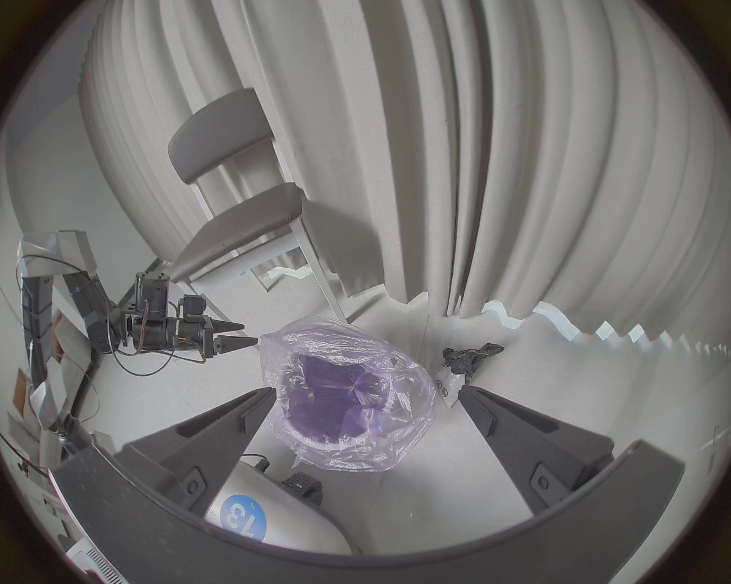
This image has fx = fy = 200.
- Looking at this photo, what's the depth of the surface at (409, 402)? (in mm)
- 234 mm
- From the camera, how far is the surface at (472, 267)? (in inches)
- 17.6 in
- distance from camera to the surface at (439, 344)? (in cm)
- 57.6 cm
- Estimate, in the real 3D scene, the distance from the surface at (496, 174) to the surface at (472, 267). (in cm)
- 22.9 cm
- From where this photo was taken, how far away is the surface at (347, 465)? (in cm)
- 24.9 cm
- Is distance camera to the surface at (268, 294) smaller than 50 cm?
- no
